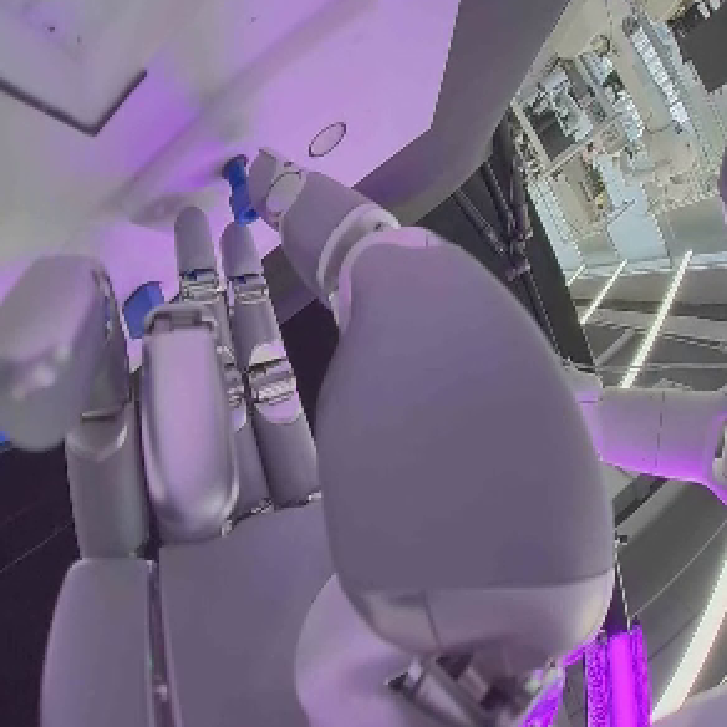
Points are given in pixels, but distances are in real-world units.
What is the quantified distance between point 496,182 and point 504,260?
0.141 meters

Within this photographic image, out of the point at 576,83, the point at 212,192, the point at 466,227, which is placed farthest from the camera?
the point at 576,83

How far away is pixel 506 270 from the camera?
670mm

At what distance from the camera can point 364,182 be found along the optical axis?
25.9cm

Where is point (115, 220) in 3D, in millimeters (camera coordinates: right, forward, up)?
(-95, 101, 42)

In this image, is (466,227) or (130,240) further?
(466,227)

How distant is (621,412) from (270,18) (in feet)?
1.678

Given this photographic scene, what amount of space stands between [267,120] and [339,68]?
0.111ft

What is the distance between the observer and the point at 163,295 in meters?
0.175

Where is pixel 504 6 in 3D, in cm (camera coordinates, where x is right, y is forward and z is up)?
(8.8, 14.1, 16.1)

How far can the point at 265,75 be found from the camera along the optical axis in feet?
0.296

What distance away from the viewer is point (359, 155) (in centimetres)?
20.1

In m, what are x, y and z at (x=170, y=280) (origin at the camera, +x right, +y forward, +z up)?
(-0.110, 0.169, 0.036)

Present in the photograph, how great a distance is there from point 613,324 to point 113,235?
507.1 centimetres

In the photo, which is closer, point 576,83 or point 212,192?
point 212,192

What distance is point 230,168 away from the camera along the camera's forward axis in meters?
0.118

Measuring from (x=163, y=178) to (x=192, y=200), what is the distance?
0.078 feet

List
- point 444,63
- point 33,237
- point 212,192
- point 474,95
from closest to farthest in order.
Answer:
point 33,237, point 212,192, point 444,63, point 474,95

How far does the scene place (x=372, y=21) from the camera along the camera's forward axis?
9.8cm

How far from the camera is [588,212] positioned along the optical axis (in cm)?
279.5

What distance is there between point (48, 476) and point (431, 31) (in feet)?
3.149

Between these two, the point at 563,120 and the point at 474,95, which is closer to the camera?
the point at 474,95

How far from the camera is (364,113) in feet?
0.515
